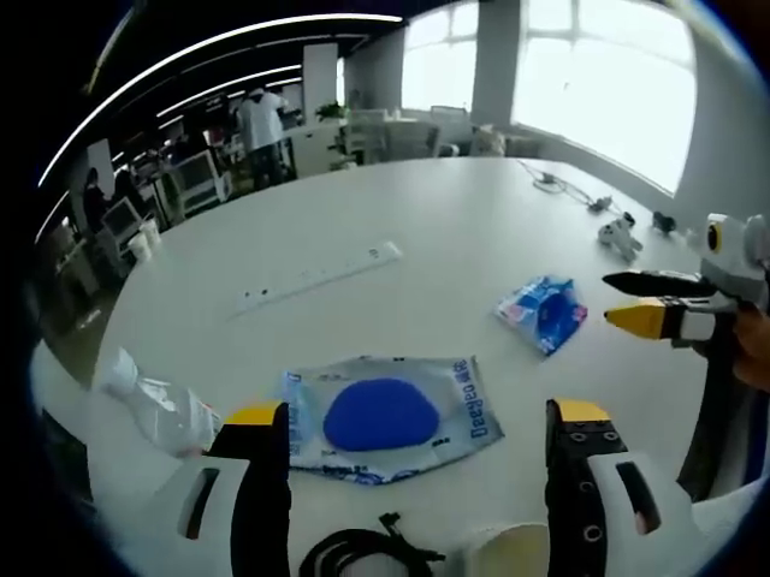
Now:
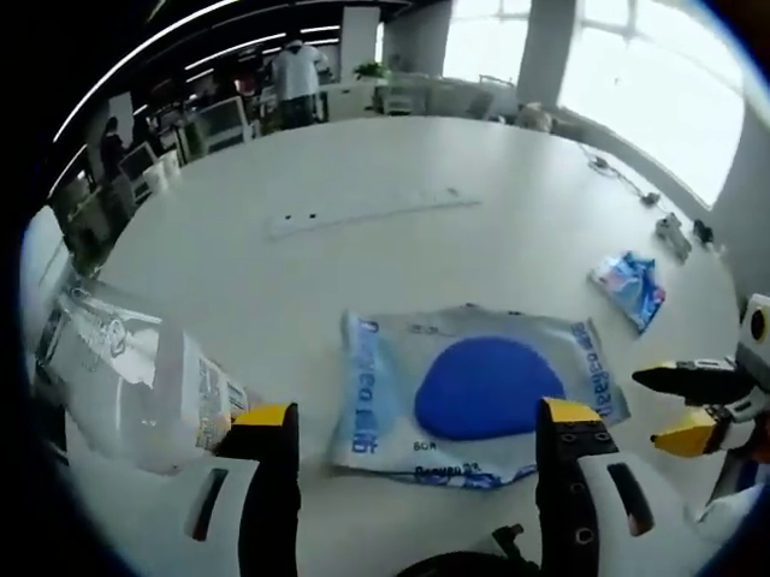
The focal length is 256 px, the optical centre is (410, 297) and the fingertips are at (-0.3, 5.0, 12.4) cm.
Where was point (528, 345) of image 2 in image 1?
[409, 382]
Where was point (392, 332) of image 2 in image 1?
[309, 380]
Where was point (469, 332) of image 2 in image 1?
[363, 376]
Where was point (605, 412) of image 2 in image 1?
[480, 433]
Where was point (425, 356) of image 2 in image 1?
[330, 395]
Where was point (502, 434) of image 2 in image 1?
[385, 447]
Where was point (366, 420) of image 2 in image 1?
[293, 436]
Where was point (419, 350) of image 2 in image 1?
[326, 391]
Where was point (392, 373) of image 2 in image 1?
[308, 406]
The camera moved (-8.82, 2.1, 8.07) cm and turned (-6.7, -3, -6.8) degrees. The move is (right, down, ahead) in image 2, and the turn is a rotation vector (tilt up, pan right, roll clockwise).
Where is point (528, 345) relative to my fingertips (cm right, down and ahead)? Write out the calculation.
In image 1: (409, 382)
Lens distortion: too large to triangulate
Depth ≈ 18.1 cm
Right of the camera ≈ 9.2 cm
Down from the camera ≈ 3.7 cm
From the fingertips = (right, down, depth) - fingertips = (9.2, 3.7, 18.1) - (-0.3, 5.0, 12.4) = (9.5, -1.3, 5.7) cm
Would the fingertips close on that exact spot? no
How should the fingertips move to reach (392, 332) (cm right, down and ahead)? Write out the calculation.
In image 1: (309, 380)
Lens distortion: too large to triangulate
Depth ≈ 17.8 cm
Right of the camera = (x - centre x) × depth / focal length = (392 - 410) × 17.8 / 256 = -1.3 cm
Down from the camera = (y - centre y) × depth / focal length = (332 - 297) × 17.8 / 256 = 2.4 cm
From the fingertips = (right, down, depth) - fingertips = (-1.3, 2.4, 17.8) - (-0.3, 5.0, 12.4) = (-1.0, -2.6, 5.4) cm
Would the fingertips close on that exact spot? no
